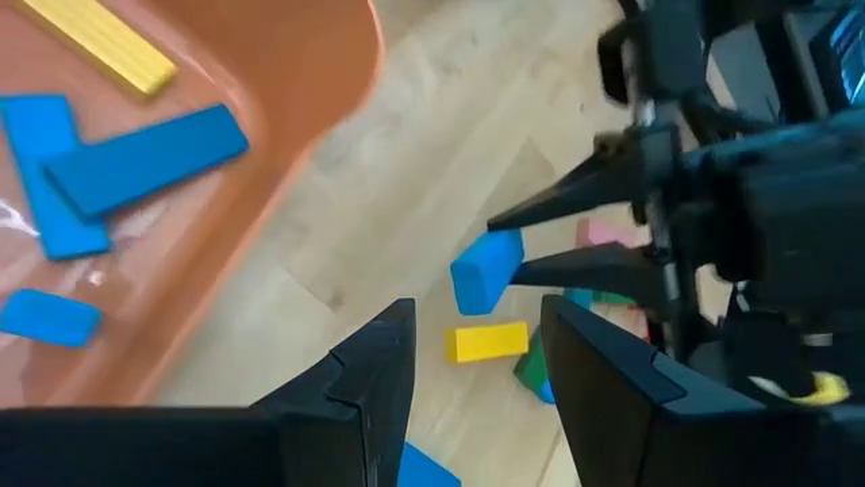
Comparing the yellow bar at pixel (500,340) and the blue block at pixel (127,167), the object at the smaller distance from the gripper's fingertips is the blue block.
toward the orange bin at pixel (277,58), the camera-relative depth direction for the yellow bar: closer
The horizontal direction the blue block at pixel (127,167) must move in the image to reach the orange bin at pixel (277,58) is right.
